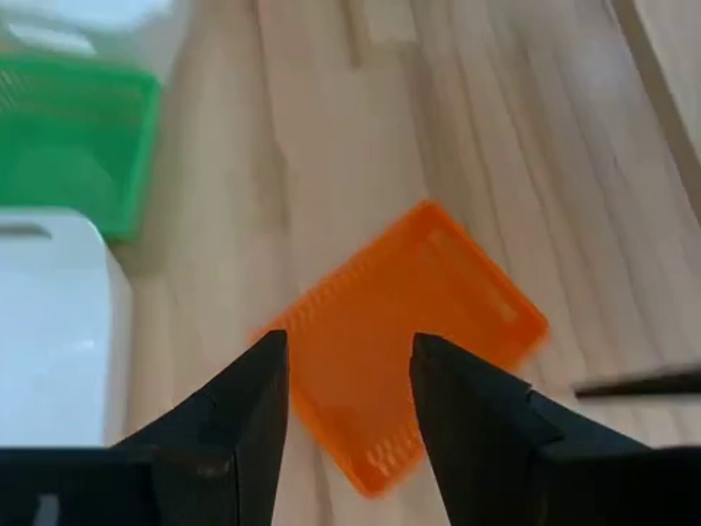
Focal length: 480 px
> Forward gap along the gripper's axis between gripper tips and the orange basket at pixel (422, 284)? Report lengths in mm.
225 mm
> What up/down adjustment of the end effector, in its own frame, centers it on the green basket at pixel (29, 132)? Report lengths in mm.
Up 25 mm
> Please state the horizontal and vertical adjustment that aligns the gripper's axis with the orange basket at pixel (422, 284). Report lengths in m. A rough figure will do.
Right 0.07 m, then down 0.08 m
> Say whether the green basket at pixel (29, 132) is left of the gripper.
Yes
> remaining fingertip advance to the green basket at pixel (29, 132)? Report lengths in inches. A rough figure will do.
11 in
